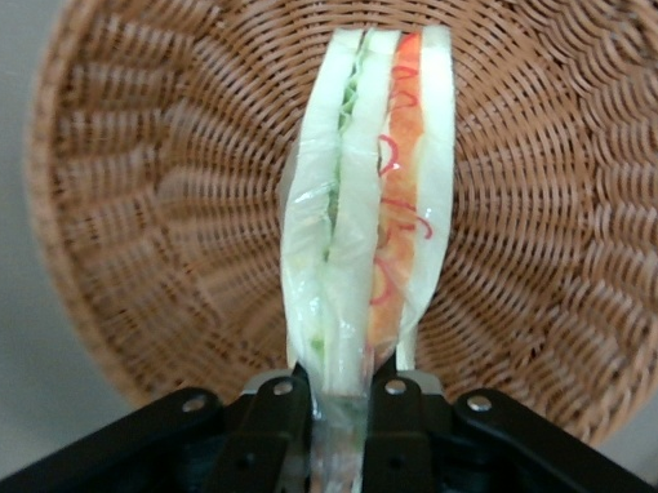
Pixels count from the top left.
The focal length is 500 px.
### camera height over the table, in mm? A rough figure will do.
about 256mm

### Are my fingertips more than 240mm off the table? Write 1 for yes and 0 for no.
0

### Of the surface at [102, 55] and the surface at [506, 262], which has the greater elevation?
the surface at [102, 55]

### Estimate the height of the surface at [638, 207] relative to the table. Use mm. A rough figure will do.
about 37mm

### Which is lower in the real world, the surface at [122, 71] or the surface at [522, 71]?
the surface at [522, 71]

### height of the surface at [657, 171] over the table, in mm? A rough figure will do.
about 46mm

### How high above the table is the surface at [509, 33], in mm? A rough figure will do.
about 15mm

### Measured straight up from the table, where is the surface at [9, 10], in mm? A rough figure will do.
about 0mm

